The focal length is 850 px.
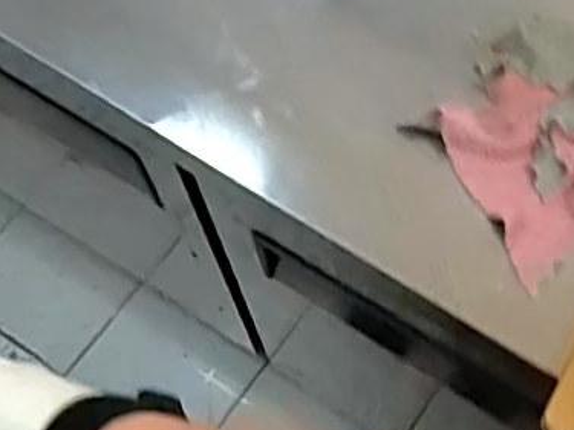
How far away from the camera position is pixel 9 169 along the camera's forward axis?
1549 mm

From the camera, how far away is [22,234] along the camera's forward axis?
1.504m

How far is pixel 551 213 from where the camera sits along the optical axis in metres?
0.589

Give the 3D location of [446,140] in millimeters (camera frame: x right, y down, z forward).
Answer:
(117, -55, 617)

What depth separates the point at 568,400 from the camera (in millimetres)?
523

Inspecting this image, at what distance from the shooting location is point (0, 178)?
154.4cm

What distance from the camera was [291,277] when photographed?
79.7 centimetres

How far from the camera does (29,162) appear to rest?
1552 millimetres

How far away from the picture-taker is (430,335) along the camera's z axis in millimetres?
670

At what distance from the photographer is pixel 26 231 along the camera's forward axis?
1.501m
